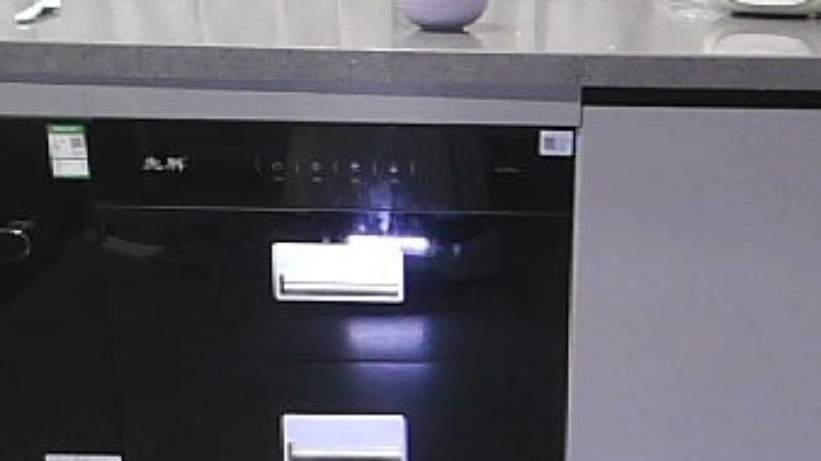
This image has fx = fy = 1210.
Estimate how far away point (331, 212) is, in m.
1.482
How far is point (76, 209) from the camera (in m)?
1.476
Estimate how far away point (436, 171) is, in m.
1.464
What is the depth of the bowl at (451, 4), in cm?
153.0
